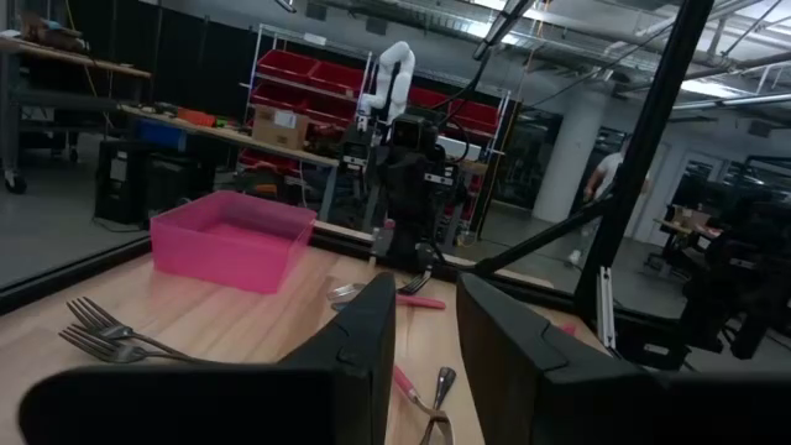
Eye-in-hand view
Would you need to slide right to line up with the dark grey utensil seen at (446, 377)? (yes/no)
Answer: yes
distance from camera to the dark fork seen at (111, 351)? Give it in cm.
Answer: roughly 36.2 centimetres
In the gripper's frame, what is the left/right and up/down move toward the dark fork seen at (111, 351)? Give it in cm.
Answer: left 27.3 centimetres; down 17.6 centimetres
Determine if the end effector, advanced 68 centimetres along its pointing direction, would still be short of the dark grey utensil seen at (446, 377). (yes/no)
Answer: no
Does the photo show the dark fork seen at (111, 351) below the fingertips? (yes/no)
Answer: yes
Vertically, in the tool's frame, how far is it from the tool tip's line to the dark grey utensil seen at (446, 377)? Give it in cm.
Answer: down 26.3 centimetres
